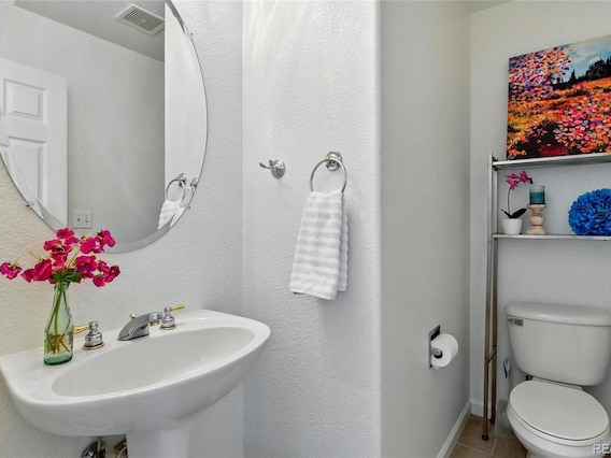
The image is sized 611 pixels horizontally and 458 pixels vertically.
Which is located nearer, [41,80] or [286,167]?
[41,80]

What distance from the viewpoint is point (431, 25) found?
4.84ft

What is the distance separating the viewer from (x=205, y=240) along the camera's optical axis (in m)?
1.28

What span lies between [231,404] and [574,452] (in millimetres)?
1266

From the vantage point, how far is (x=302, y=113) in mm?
1225

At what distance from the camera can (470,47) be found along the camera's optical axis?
79.9 inches

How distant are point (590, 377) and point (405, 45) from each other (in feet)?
5.53

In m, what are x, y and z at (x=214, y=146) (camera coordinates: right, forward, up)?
(-0.35, 1.32, 0.32)

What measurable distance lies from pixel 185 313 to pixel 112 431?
50cm

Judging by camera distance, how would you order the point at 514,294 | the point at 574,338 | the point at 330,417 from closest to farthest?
the point at 330,417 → the point at 574,338 → the point at 514,294

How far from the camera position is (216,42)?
1329 mm

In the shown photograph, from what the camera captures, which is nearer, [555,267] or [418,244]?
[418,244]

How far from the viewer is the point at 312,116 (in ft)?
3.93

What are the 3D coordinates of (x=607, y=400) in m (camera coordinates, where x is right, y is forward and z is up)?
(1.51, 1.65, -0.86)

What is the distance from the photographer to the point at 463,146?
1.89 m

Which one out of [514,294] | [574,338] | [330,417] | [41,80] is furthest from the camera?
[514,294]

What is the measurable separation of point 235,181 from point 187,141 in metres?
0.24

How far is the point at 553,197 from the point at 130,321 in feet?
6.64

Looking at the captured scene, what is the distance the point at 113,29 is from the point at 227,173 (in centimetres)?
56

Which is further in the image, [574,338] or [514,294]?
[514,294]

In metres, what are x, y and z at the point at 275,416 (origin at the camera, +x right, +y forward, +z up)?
(-0.11, 1.30, -0.71)

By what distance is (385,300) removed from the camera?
109 cm

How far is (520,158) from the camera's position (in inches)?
70.1
